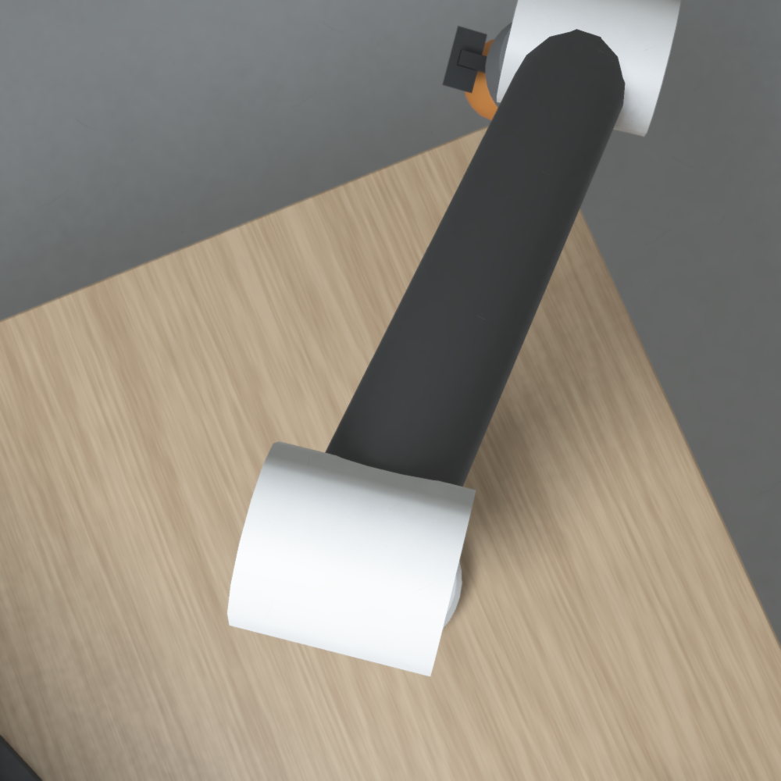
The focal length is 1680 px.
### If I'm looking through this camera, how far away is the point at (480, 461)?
1.27 m

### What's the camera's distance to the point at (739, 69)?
2.22 m

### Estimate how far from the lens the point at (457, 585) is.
1.22 m

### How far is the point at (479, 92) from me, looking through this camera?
1.17 m

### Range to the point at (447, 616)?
1.21 m

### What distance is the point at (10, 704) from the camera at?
1.24 m

